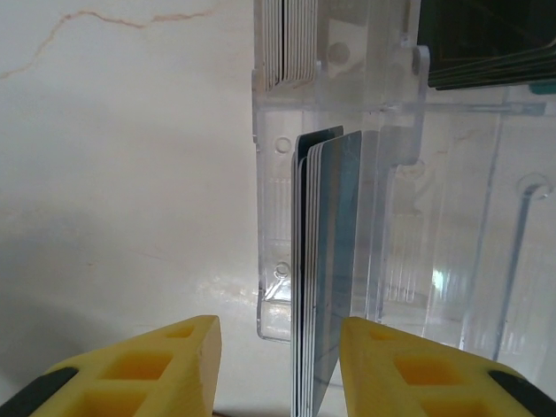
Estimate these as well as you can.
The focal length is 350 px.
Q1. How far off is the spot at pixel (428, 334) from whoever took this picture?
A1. Approx. 17.2 centimetres.

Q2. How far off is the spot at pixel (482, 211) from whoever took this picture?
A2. Approx. 15.1 centimetres.

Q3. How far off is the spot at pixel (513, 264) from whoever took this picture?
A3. Approx. 15.5 centimetres.

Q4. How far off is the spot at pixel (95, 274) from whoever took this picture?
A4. Approx. 20.0 centimetres.

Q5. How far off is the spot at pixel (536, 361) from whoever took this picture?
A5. Approx. 16.6 centimetres.

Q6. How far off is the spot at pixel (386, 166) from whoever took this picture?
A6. Approx. 15.3 centimetres.

